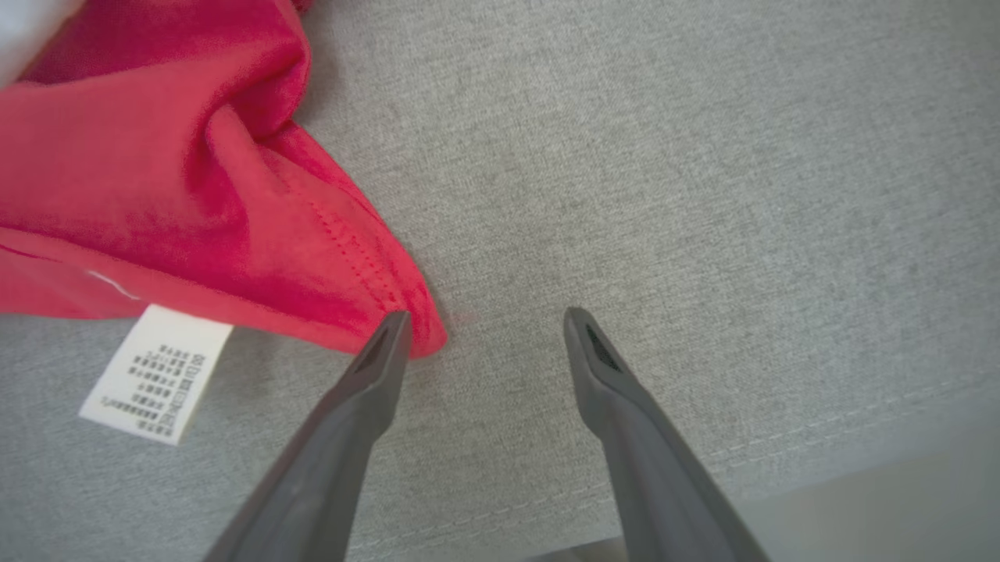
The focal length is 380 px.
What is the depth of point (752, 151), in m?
0.118
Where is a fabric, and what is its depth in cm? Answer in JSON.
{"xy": [182, 208], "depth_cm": 11.0}
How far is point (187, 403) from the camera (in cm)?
9.2
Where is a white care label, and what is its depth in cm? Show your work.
Pixel: (144, 396)
Opposite edges: (127, 431), (182, 313)
Size in pixels = sqrt((182 - 127)**2 + (431 - 313)**2) = 130 px
Real size ~ 3.3 cm
Distance = focal length * real size / size in pixels = 380 * 3.3 / 130 = 9.6 cm
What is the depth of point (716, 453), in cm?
11.5
